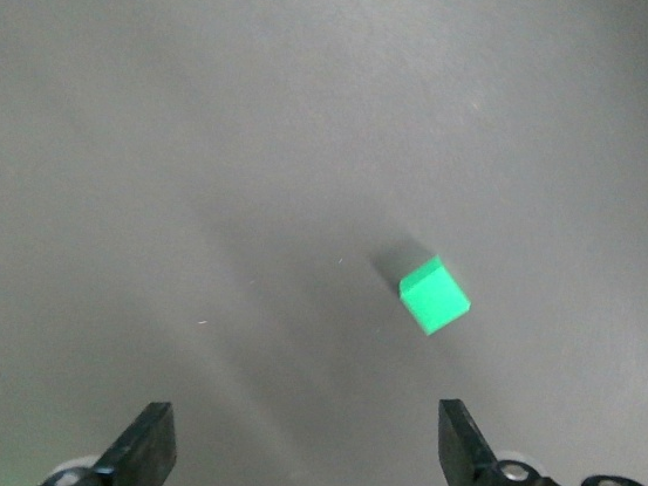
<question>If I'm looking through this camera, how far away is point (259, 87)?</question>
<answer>~32.9 cm</answer>
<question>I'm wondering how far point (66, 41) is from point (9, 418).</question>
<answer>~33.8 cm</answer>
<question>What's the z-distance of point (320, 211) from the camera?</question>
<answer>~34.1 cm</answer>
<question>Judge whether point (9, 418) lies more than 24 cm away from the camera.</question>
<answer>Yes</answer>
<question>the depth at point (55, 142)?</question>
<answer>~35.8 cm</answer>
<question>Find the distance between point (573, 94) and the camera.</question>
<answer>~30.1 cm</answer>
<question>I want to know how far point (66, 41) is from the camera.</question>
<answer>~34.0 cm</answer>
